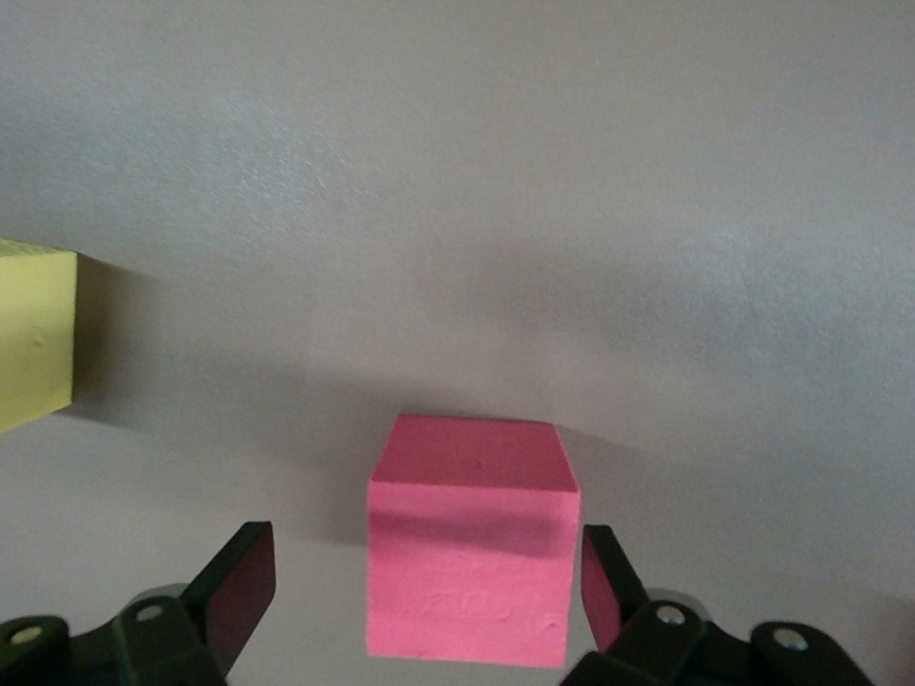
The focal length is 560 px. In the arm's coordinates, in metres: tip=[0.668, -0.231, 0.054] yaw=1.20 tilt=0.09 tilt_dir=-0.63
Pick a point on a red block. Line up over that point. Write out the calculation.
Red block: at (472, 536)
Going straight down, the gripper lands at: (427, 557)
Offset right in the picture: about 0.014 m
Offset up in the picture: about 0.006 m
Picture right, in the arm's axes = (cos(yaw), sin(yaw)) = (cos(1.20), sin(1.20)) = (0.362, 0.932)
Picture up, in the arm's axes = (-sin(yaw), cos(yaw)) = (-0.932, 0.362)
Move = offset right * picture right + offset up * picture up = 0.014 * (0.362, 0.932) + 0.006 * (-0.932, 0.362) = (-0.001, 0.015) m
Goal = tip + move = (0.668, -0.231) + (-0.001, 0.015) = (0.667, -0.216) m
Distance to move = sqrt((-0.001)^2 + 0.015^2) = 0.015 m
Lined up before the move (within 0.02 m)? 0.015 < 0.02, so yes
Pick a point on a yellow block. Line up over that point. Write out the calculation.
Yellow block: at (32, 336)
Going straight down, the gripper lands at: (427, 557)
Offset right in the picture: about -0.142 m
Offset up in the picture: about 0.062 m
Picture right, in the arm's axes = (cos(yaw), sin(yaw)) = (cos(1.20), sin(1.20)) = (0.362, 0.932)
Picture up, in the arm's axes = (-sin(yaw), cos(yaw)) = (-0.932, 0.362)
Move = offset right * picture right + offset up * picture up = -0.142 * (0.362, 0.932) + 0.062 * (-0.932, 0.362) = (-0.109, -0.110) m
Goal = tip + move = (0.668, -0.231) + (-0.109, -0.110) = (0.559, -0.341) m
Distance to move = sqrt((-0.109)^2 + (-0.110)^2) = 0.155 m
Lined up before the move (within 0.02 m)? 0.155 >= 0.02, so no
